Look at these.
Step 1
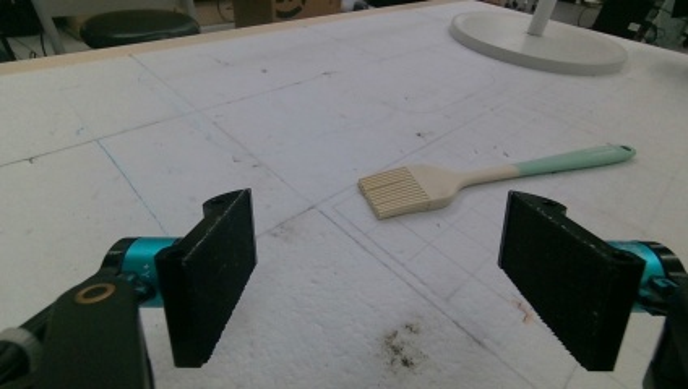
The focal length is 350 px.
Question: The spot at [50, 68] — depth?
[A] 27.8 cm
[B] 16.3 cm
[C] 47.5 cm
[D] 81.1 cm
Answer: [A]

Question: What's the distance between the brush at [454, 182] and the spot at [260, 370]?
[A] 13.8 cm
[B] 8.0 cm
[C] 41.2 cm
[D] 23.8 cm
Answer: [A]

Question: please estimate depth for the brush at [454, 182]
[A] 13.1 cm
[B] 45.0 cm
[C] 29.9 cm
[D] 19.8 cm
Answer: [D]

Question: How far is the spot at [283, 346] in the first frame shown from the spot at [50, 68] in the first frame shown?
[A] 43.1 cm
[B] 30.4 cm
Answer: [B]

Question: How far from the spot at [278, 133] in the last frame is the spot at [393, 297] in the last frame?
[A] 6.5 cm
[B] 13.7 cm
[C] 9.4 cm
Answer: [B]

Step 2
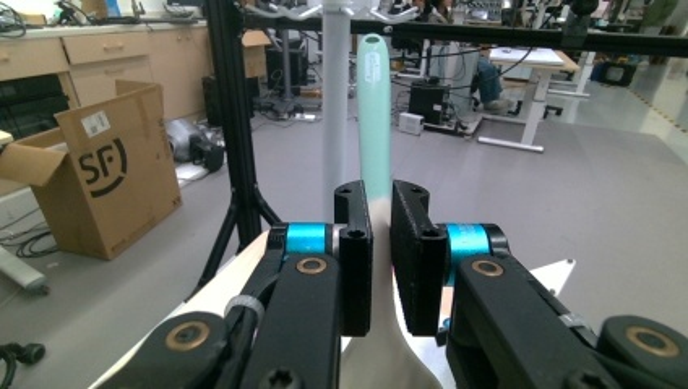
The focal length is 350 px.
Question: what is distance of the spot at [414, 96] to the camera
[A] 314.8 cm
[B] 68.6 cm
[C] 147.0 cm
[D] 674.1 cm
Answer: [A]

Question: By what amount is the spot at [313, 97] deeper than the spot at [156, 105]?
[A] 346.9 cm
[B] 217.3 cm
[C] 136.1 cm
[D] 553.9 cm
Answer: [B]

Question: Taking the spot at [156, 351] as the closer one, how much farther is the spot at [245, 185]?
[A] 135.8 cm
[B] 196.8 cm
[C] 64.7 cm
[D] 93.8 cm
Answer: [A]

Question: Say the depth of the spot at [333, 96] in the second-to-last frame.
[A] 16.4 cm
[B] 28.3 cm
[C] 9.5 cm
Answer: [B]

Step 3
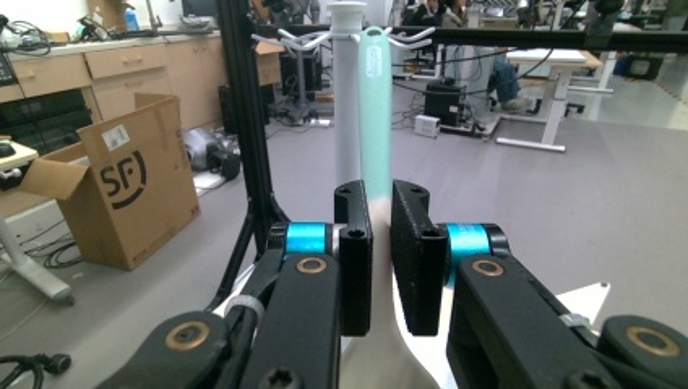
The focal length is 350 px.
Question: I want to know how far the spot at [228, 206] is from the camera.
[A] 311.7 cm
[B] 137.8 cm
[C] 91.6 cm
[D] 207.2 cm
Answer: [D]

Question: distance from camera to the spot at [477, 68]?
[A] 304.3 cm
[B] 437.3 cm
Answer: [A]

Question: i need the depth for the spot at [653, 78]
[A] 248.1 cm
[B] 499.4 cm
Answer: [B]

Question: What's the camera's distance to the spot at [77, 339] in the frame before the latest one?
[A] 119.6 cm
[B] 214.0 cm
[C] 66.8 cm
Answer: [A]

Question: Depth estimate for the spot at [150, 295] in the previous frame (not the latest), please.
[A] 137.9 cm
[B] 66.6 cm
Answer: [A]

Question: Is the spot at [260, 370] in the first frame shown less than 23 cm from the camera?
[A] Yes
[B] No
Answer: [A]

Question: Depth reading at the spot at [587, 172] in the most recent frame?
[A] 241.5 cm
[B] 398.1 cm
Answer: [A]

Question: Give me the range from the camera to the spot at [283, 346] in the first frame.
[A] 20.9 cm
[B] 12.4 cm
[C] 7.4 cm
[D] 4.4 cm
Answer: [B]

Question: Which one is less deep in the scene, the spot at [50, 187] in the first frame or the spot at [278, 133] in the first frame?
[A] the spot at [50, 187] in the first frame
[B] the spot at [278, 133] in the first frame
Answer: [A]

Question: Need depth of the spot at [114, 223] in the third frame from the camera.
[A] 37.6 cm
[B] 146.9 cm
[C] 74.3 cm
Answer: [B]

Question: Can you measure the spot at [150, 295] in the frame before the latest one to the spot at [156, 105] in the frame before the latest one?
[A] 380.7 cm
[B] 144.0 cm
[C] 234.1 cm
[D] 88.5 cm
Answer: [D]

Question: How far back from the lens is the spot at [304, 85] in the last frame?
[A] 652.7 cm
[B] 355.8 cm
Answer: [B]

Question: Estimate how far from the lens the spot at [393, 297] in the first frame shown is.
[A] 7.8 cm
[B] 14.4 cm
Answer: [B]

